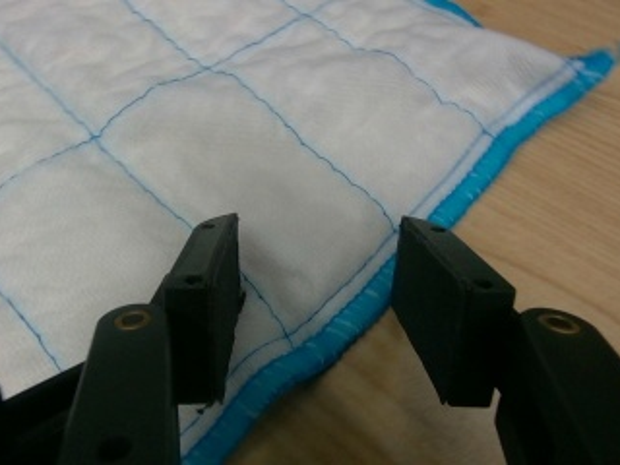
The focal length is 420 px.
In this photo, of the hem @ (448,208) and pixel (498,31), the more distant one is pixel (498,31).
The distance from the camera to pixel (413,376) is 10.6 centimetres.
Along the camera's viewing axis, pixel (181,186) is 12.2 centimetres out.
